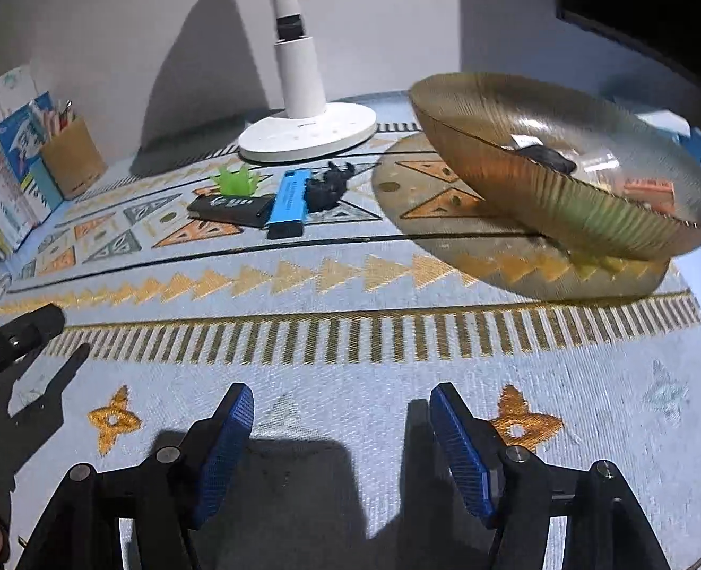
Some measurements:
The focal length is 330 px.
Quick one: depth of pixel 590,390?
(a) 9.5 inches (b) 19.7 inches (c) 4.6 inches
(c)
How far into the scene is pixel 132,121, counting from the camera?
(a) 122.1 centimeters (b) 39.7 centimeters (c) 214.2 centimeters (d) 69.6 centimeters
(b)
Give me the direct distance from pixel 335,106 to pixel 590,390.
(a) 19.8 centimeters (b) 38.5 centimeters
(b)
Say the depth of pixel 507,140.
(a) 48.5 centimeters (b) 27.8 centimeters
(b)
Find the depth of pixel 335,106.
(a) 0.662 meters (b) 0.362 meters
(b)
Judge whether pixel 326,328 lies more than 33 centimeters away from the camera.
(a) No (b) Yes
(a)
